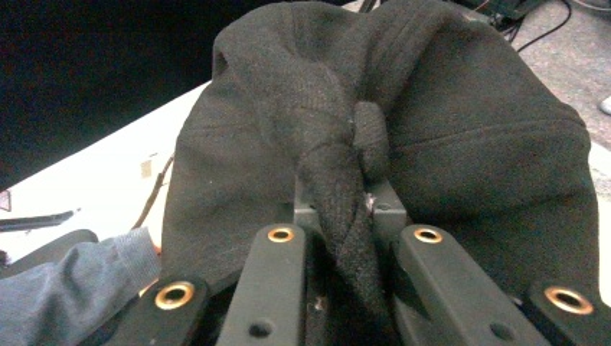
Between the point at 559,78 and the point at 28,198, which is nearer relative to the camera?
the point at 28,198

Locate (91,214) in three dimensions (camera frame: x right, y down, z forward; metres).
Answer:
(-0.394, 0.077, 0.574)

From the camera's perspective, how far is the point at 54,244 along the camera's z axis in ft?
1.729

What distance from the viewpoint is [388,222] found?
81mm

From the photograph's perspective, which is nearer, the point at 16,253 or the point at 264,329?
the point at 264,329

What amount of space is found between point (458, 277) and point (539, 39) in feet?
6.246

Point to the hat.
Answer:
(339, 179)

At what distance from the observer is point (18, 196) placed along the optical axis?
0.660m

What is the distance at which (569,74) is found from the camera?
1338mm

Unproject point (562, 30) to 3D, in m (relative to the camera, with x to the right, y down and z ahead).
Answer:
(1.232, -0.677, 1.488)

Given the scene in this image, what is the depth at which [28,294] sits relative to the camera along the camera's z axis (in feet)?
1.328

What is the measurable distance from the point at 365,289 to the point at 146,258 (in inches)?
18.32

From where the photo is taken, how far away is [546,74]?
1.365 meters

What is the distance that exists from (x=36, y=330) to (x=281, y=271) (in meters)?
0.505

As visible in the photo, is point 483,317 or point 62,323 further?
point 62,323

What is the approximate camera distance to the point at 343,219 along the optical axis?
79 mm

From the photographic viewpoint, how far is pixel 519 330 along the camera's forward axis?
4.8cm

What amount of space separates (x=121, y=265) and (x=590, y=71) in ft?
5.924
